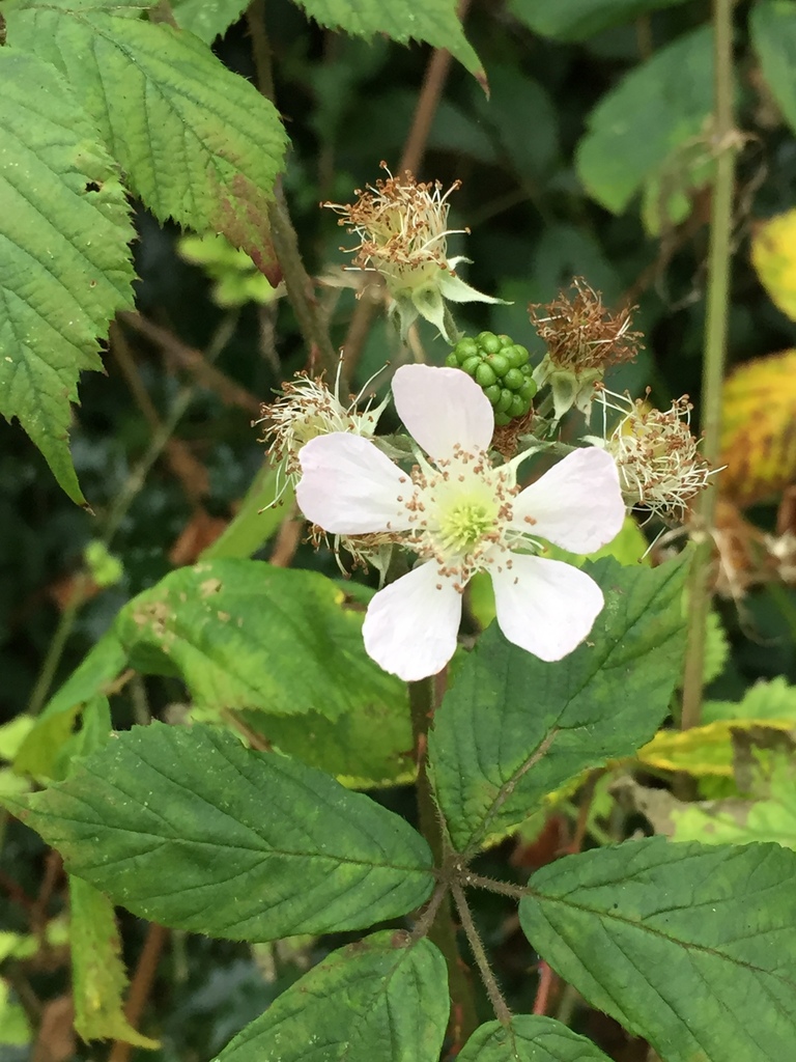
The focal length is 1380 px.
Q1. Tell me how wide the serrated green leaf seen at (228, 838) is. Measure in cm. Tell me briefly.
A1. 1.8 centimetres or so.

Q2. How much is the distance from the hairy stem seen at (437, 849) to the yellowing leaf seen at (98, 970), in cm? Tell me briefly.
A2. Roughly 4.0 centimetres.

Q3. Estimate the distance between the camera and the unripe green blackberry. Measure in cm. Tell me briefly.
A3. It's roughly 13.0 centimetres from the lens.

